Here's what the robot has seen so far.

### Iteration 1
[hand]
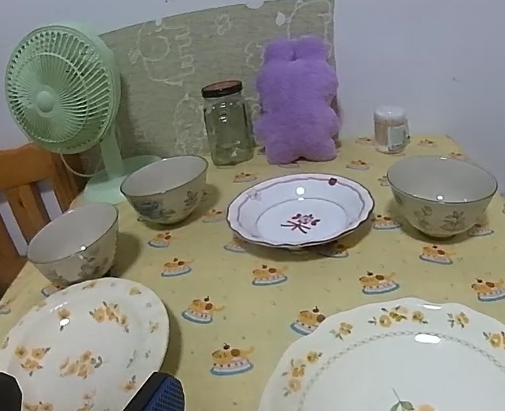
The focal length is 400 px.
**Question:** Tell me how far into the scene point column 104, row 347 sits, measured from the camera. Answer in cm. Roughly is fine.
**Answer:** 36

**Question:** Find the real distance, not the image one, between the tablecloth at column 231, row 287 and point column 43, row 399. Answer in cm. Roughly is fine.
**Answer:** 23

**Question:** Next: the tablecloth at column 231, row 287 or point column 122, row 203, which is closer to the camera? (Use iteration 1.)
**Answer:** tablecloth at column 231, row 287

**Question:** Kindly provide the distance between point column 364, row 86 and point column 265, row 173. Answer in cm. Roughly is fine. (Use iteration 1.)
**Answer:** 26


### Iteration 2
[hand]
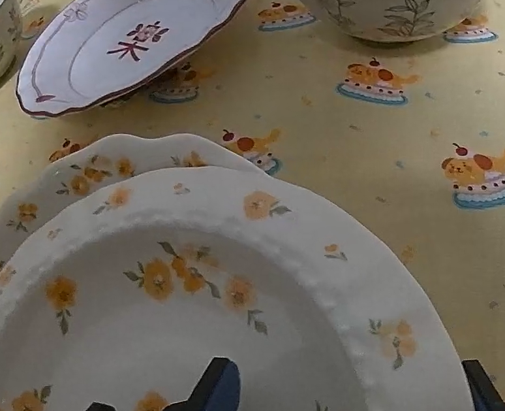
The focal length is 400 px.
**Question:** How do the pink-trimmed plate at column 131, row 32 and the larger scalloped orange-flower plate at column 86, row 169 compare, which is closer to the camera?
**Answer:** larger scalloped orange-flower plate

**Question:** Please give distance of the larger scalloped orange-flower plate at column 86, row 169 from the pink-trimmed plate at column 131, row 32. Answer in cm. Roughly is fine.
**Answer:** 15

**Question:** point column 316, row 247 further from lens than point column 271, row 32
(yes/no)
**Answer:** No


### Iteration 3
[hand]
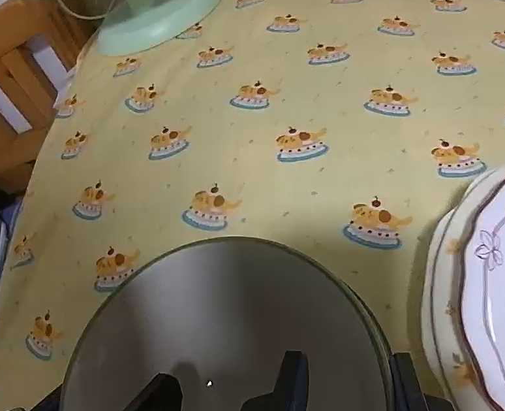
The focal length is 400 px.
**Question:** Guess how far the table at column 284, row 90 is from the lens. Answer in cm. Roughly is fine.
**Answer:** 34


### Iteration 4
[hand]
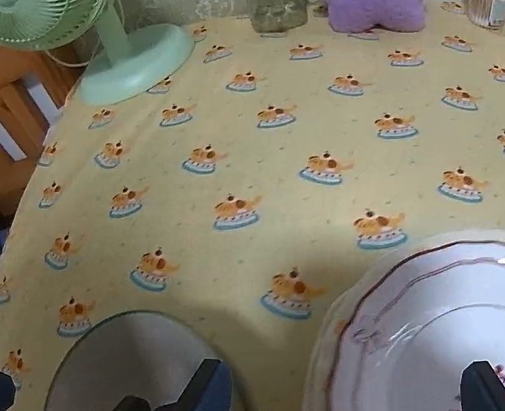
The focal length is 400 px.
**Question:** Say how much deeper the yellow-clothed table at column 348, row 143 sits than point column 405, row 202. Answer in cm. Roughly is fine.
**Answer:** 5

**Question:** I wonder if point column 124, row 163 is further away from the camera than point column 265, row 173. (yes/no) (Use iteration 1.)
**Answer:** Yes

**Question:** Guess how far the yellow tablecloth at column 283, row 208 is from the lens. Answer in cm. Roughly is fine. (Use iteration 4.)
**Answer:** 32


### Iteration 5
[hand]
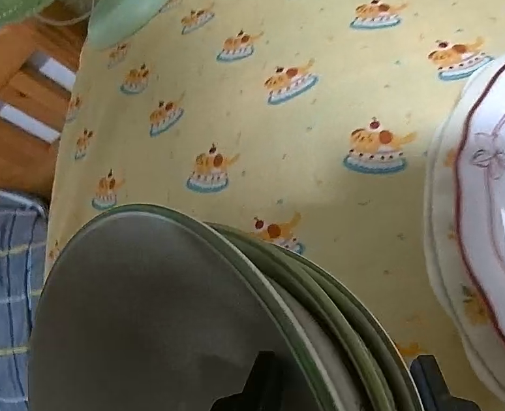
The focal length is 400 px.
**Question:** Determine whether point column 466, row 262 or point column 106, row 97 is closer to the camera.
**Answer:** point column 466, row 262

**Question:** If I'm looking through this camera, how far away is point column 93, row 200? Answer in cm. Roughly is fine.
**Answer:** 35

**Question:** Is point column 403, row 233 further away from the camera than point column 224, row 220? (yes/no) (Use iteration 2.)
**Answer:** Yes


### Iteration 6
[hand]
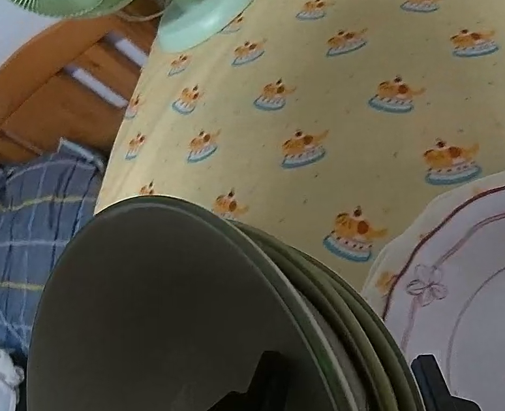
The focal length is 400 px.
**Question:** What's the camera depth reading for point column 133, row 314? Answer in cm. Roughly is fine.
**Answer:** 13

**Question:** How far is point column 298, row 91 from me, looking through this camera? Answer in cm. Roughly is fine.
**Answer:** 35

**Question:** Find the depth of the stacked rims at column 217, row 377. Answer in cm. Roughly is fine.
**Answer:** 14

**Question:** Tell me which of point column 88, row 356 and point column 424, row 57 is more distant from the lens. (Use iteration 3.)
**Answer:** point column 424, row 57

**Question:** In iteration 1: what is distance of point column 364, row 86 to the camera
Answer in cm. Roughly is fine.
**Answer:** 72

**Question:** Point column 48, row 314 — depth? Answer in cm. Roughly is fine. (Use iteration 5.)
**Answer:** 12

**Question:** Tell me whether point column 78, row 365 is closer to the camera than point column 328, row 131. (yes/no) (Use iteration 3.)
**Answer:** Yes

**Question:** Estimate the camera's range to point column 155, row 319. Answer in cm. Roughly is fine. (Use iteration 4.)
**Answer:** 19

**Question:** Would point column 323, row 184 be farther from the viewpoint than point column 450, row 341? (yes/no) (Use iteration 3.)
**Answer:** Yes

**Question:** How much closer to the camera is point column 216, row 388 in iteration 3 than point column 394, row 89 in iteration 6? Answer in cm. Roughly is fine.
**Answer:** 14

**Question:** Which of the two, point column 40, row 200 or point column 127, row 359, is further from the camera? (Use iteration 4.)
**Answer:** point column 40, row 200

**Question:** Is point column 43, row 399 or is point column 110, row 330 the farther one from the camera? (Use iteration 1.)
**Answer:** point column 110, row 330

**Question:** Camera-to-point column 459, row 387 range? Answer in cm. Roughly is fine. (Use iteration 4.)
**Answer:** 18

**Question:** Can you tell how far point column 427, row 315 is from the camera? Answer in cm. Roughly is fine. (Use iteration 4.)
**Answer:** 21

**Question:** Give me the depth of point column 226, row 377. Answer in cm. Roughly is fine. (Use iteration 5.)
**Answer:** 13

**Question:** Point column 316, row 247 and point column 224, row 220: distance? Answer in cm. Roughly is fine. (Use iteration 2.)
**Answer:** 3

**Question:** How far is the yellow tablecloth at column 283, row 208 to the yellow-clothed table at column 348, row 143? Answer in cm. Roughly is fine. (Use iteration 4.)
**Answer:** 9

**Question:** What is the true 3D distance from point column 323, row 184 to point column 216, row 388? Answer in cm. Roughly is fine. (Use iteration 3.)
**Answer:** 16

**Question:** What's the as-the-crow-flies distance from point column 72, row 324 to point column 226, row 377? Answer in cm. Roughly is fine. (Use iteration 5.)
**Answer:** 6

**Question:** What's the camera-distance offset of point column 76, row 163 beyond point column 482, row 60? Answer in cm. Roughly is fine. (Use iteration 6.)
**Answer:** 75

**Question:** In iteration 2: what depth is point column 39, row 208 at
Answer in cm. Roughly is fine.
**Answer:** 18

